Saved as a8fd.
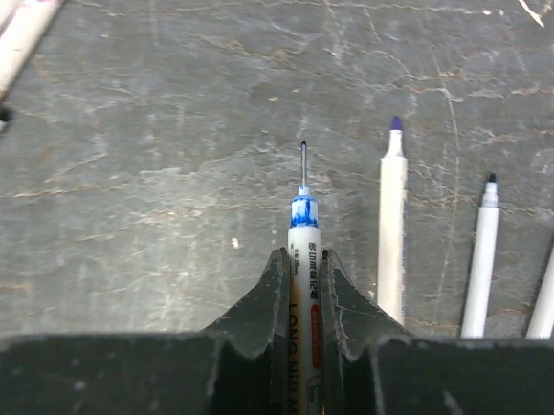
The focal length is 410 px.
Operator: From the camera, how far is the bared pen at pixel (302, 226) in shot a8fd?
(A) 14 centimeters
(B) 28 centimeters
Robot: A
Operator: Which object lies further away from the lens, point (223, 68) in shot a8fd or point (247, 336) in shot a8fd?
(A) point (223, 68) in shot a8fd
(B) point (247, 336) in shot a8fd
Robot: A
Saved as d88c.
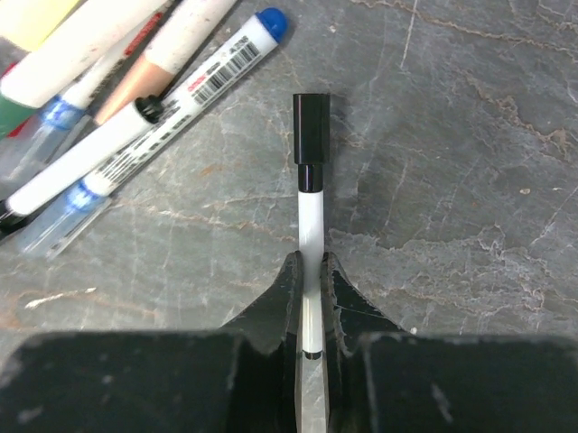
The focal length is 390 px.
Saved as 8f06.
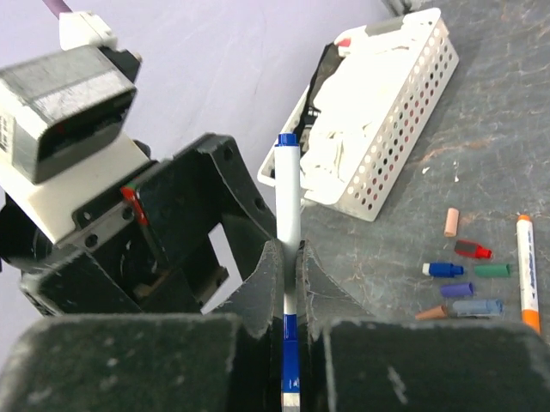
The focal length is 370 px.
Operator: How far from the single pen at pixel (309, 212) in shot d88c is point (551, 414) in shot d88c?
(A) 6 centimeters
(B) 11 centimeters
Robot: B
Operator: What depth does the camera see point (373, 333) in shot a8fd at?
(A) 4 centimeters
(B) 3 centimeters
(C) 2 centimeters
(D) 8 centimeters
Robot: D
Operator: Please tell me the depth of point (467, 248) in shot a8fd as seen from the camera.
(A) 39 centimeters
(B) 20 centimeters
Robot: B
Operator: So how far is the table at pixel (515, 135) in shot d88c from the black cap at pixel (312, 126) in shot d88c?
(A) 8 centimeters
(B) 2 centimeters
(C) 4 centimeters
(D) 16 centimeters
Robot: A
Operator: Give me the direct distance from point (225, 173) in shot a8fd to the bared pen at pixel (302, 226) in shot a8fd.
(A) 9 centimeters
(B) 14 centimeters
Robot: A
